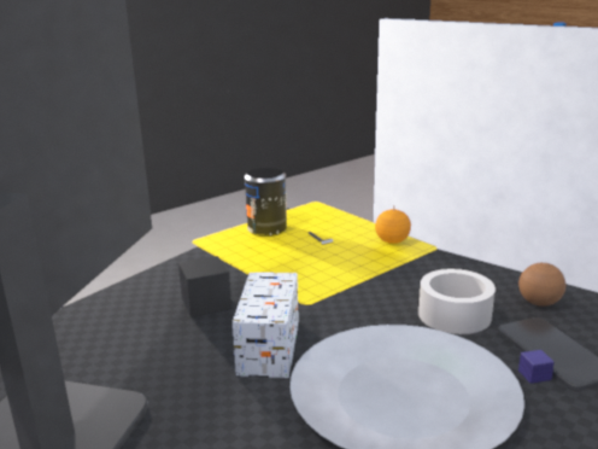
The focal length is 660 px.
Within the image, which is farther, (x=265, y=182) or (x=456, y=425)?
(x=265, y=182)

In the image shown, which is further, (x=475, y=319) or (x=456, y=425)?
(x=475, y=319)

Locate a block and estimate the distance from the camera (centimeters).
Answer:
(205, 285), 92.1 centimeters

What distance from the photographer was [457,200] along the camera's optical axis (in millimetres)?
1488

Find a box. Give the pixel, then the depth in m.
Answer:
[267, 325], 0.766 m

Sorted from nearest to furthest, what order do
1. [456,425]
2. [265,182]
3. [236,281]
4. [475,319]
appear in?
1. [456,425]
2. [475,319]
3. [236,281]
4. [265,182]

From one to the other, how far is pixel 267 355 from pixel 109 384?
0.196 metres

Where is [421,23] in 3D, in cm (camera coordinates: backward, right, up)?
(-141.6, 25.9, 42.4)

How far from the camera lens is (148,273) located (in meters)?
1.065

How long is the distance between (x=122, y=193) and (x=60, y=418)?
282mm

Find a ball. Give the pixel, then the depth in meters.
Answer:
(543, 284), 0.912 meters

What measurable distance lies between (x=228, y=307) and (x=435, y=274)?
302 mm

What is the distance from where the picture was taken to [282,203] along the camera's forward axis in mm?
1185

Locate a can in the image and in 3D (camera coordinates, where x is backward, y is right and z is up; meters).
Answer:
(265, 202), at (-1.167, -0.059, 0.039)

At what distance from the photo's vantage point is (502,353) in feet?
2.742

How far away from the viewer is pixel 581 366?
31.20 inches

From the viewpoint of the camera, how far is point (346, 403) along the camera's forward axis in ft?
2.420

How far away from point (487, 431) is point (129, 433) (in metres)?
0.380

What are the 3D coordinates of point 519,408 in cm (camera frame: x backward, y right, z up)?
(-70.3, 23.7, -19.8)

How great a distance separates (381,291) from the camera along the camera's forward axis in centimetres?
99.5

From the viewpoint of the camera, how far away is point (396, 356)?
0.823m
